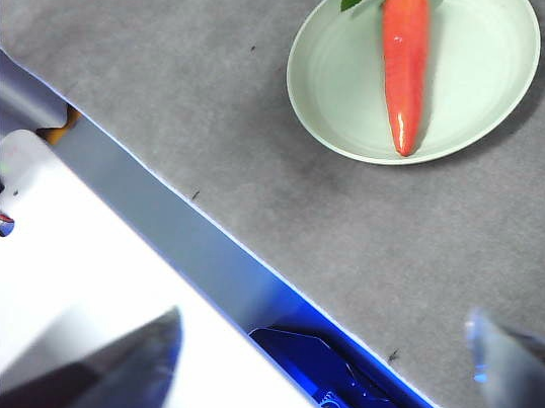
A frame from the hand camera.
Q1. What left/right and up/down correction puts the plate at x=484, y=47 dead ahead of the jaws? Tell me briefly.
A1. You'd go 0.126 meters right and 0.078 meters up.

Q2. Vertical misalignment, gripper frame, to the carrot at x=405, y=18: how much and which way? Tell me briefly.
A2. Target offset 0.098 meters up.

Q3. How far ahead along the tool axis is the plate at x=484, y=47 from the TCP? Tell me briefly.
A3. 0.283 meters or so.

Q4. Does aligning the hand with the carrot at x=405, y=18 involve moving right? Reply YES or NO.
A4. YES

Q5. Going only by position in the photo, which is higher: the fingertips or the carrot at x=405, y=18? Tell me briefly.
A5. In the photo, the carrot at x=405, y=18 appears higher than the fingertips.

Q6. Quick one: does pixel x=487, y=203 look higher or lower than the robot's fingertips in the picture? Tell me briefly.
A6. In the picture, pixel x=487, y=203 appears higher than the robot's fingertips.

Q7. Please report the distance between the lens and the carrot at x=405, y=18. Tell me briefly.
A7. About 0.356 meters from the camera.

